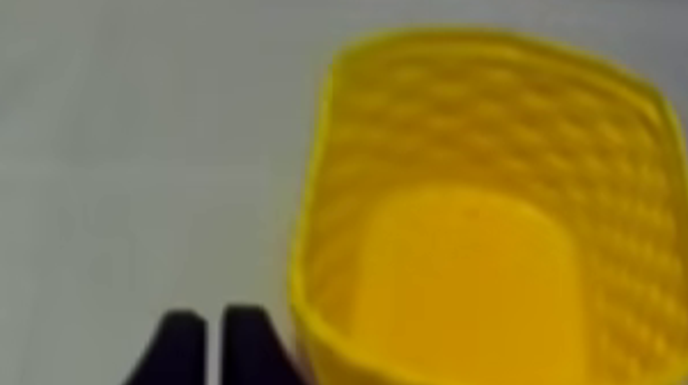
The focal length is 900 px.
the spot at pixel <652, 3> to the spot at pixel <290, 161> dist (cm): 35
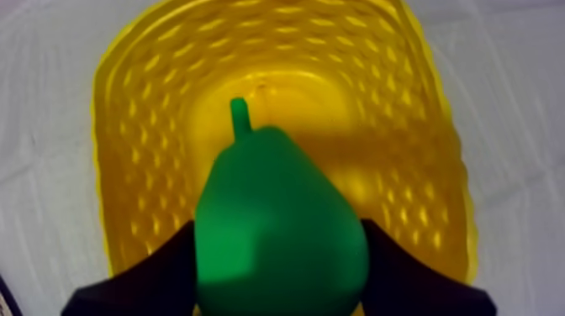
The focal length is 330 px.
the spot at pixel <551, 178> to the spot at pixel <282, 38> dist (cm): 28
